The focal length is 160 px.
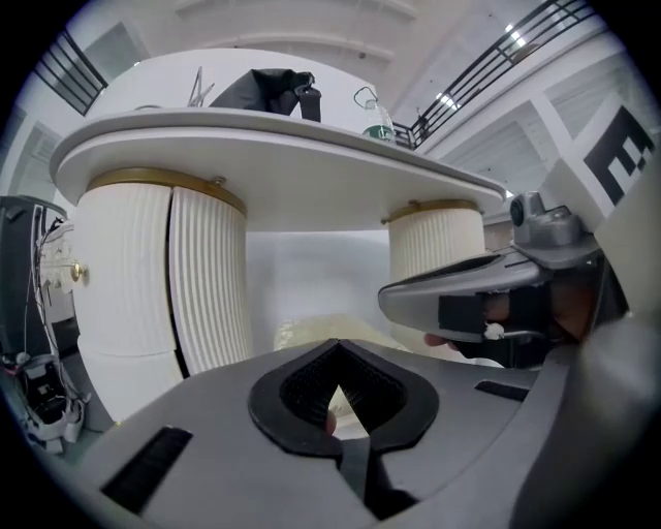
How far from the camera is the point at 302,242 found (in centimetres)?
71.5

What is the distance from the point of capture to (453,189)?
249mm

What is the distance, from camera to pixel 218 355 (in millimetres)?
203

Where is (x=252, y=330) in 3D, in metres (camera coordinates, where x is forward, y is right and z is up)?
(0.647, -0.385, -0.311)

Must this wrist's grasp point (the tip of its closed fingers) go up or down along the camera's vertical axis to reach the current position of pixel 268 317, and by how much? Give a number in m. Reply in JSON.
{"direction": "down", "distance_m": 0.198}

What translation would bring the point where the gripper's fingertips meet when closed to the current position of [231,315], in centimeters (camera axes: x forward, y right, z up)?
(14.5, -20.2, -4.5)

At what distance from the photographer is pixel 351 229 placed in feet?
2.197

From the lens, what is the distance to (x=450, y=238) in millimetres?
313

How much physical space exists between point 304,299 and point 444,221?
0.619 m

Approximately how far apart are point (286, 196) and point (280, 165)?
0.109 metres

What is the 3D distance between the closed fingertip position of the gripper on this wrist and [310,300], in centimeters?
63.0

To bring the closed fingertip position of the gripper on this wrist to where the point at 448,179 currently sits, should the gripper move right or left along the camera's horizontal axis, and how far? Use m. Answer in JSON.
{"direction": "right", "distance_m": 0.194}

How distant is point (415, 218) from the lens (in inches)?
14.10

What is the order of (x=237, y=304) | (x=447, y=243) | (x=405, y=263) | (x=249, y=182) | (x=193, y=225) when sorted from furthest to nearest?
(x=405, y=263) → (x=447, y=243) → (x=237, y=304) → (x=249, y=182) → (x=193, y=225)

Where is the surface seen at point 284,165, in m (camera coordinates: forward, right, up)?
(0.191, -0.070, 0.135)

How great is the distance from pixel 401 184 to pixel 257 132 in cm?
23.4

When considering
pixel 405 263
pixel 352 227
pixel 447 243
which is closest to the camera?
pixel 447 243

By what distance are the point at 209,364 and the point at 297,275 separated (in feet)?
1.755

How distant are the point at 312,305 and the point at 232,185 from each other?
23.52 inches

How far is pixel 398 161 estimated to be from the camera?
19.8 cm

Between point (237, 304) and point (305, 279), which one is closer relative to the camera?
point (237, 304)

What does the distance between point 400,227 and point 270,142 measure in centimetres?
36.7

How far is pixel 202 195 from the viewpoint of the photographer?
0.188 m

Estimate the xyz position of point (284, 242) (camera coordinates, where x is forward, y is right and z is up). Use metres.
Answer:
(0.696, -0.233, 0.096)

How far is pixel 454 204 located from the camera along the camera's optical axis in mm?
299

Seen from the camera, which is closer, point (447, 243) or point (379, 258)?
point (447, 243)

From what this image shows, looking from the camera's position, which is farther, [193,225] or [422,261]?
[422,261]
